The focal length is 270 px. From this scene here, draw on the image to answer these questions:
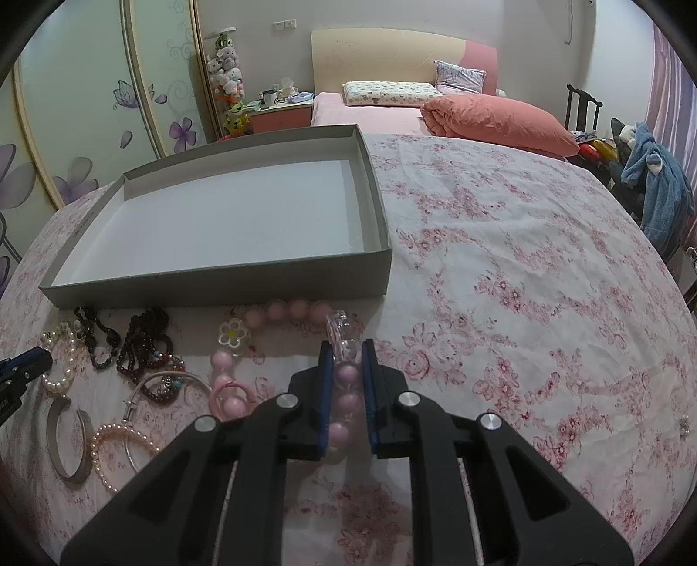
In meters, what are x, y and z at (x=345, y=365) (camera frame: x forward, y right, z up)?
(0.116, -0.001, -0.036)

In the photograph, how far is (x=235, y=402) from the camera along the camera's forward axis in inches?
4.16

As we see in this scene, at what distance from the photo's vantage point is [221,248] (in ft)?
0.591

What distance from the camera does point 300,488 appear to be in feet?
0.288

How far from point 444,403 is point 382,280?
0.227 ft

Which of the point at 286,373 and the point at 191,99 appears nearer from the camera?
the point at 286,373

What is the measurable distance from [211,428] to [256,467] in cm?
2.1

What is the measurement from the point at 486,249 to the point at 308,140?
0.212 m

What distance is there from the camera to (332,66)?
147.7 cm

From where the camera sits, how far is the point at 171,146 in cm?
124.0

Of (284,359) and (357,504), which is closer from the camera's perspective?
(357,504)

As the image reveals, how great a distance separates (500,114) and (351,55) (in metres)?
1.282

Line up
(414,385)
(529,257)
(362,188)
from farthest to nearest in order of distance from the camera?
(362,188) → (529,257) → (414,385)

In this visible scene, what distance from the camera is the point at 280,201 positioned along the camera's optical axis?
0.214 m

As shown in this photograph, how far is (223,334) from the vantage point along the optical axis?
0.136 m

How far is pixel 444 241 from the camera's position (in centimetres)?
17.8

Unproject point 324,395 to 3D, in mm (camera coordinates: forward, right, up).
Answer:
(85, -8, -38)
